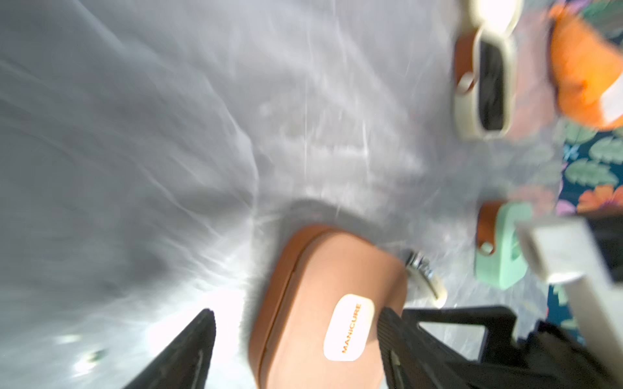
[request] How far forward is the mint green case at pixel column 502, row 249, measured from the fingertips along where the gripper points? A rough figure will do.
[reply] 15 cm
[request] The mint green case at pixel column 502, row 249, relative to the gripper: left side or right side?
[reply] right
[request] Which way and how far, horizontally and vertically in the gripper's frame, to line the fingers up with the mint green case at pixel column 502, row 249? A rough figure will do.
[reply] 26 cm to the right / 9 cm down
